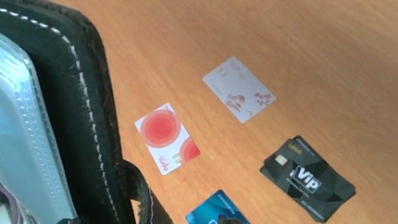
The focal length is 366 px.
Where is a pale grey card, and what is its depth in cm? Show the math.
Position in the image: (238, 90)
Edge pixels: (222, 103), (254, 75)
Size in the image = sqrt((254 - 222)^2 + (103 - 75)^2) = 43 px
Real size: about 5.6 cm
Distance from the camera = focal length * real size / size in the image = 366 * 5.6 / 43 = 47.7 cm
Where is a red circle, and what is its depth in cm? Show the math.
Position in the image: (167, 140)
Edge pixels: (144, 137), (177, 118)
Size in the image = sqrt((177 - 144)^2 + (137 - 118)^2) = 38 px
Real size: about 4.9 cm
Distance from the camera = focal length * real size / size in the image = 366 * 4.9 / 38 = 47.2 cm
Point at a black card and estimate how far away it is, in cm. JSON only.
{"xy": [307, 178], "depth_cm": 39.7}
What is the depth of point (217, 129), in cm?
45.2
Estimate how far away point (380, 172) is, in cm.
38.0
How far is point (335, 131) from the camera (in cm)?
41.1
